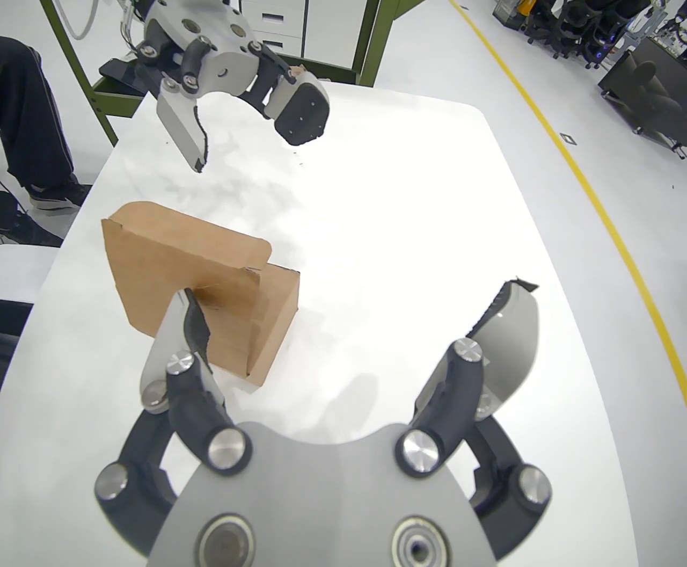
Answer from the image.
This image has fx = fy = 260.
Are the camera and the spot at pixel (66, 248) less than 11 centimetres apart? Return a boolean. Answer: False
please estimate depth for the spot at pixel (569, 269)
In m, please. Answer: ~1.218 metres.
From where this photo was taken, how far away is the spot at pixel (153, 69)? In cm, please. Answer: ~15.2 centimetres.
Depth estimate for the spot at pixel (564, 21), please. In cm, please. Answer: ~262.1 centimetres.
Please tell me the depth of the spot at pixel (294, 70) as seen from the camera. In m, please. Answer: ~0.208 metres.
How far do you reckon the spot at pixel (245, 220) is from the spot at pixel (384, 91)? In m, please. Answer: ~0.373 metres.
